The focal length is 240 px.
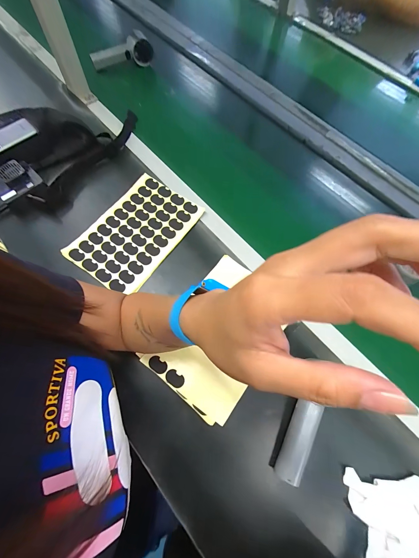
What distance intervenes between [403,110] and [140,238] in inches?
35.84

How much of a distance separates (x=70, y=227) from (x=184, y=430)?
405 mm

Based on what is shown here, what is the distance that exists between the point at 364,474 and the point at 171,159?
30.27 inches

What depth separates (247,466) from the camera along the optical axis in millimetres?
330

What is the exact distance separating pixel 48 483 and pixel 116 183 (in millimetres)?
466

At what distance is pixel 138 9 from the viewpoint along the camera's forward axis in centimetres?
76.5

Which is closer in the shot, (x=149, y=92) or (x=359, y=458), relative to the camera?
(x=359, y=458)

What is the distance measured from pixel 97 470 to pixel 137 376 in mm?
153

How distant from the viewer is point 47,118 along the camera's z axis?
531 millimetres

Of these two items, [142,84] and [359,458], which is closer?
[359,458]

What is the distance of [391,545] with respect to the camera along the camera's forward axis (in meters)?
0.29

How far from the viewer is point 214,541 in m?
0.31

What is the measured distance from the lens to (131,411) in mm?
354

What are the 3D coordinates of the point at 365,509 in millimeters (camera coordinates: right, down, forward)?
(195, 290, 306)

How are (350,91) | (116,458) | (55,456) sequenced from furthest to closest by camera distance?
(350,91), (116,458), (55,456)

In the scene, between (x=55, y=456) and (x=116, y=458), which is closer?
(x=55, y=456)

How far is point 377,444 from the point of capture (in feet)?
1.08

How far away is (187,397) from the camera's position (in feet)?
1.15

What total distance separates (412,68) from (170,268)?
92.6cm

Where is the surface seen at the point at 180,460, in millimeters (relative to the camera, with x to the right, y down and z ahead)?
(-39, 250, 335)

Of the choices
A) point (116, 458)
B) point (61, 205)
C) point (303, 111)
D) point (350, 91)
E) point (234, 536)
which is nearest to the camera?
point (116, 458)

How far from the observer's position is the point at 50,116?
1.748ft

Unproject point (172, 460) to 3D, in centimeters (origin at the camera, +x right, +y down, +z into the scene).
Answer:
(-5.1, 24.9, 33.5)
